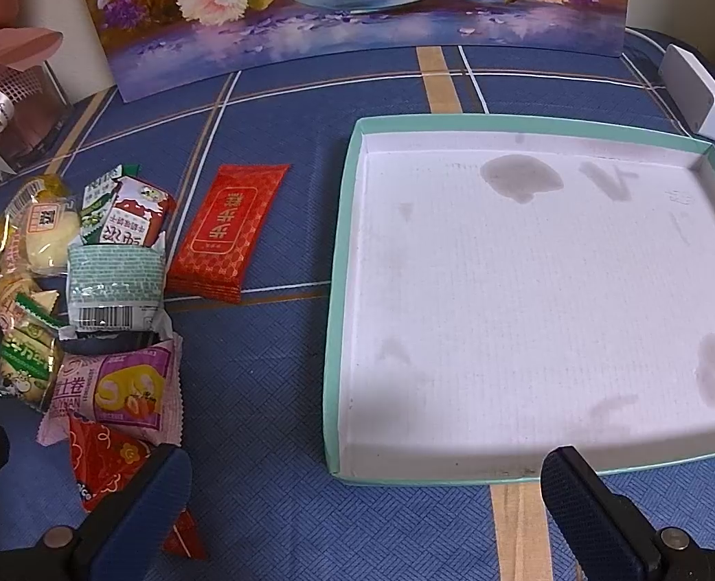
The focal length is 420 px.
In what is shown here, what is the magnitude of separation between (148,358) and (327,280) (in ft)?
0.37

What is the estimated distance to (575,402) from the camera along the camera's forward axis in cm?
19.0

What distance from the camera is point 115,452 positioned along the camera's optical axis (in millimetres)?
172

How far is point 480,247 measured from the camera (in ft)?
0.81

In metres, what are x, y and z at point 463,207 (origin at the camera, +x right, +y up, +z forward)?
(0.068, 0.055, 0.264)

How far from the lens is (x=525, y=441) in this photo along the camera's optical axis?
0.18m

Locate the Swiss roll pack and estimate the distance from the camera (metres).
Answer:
(115, 393), 0.191 metres

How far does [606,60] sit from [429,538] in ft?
1.60

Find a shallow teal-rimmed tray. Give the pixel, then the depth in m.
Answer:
[342,293], 0.216 m

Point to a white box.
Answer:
(699, 90)

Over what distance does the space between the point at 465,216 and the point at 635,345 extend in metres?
0.13

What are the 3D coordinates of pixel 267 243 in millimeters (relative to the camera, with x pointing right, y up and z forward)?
(-59, 31, 274)

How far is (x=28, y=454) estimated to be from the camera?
0.21 meters

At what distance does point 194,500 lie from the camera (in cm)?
19.2

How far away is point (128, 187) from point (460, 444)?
28.1cm

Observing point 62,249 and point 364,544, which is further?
point 62,249

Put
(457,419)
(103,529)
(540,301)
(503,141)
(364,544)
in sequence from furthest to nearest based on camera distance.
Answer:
(503,141) > (540,301) > (457,419) > (364,544) > (103,529)

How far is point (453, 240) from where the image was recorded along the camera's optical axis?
0.823 ft

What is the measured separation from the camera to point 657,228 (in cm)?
23.8

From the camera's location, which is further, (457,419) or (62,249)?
(62,249)
